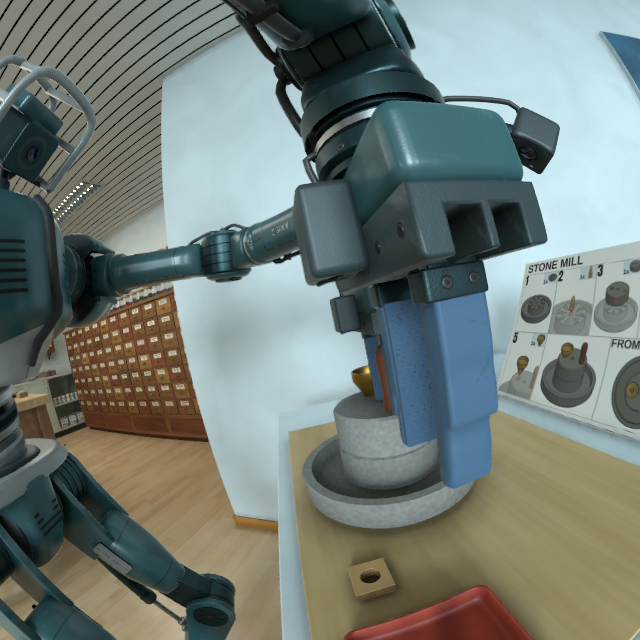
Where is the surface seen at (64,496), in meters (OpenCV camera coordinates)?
(-0.440, 0.304, 0.340)

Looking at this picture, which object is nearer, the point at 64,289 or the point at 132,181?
the point at 64,289

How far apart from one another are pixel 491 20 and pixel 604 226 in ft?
3.26

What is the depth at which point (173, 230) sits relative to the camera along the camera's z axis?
1280 millimetres

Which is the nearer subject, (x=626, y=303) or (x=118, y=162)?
(x=626, y=303)

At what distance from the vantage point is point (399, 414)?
5.88 inches

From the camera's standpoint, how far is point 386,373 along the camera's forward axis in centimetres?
28.9

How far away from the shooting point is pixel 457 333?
93 mm

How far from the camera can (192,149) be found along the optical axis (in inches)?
47.87

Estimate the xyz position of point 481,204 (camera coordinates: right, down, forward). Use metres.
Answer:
(0.043, -0.031, 0.070)

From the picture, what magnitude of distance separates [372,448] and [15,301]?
42.8 cm

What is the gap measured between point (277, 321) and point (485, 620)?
108.5 centimetres

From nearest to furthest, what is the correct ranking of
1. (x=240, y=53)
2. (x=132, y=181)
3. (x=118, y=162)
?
(x=240, y=53), (x=118, y=162), (x=132, y=181)

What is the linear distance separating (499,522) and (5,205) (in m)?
0.64

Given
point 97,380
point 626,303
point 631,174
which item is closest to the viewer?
point 626,303

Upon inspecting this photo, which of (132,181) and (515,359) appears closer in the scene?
(515,359)

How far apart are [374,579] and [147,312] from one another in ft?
9.77

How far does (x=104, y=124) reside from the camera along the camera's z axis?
1432mm

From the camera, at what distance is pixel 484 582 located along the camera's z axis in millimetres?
160

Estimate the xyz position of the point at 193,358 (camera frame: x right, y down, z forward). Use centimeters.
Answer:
(-56.8, 17.3, 130.2)

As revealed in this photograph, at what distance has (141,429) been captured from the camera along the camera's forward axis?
2.91m

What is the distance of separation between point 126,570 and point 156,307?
2.62 meters

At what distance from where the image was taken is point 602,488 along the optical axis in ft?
0.63
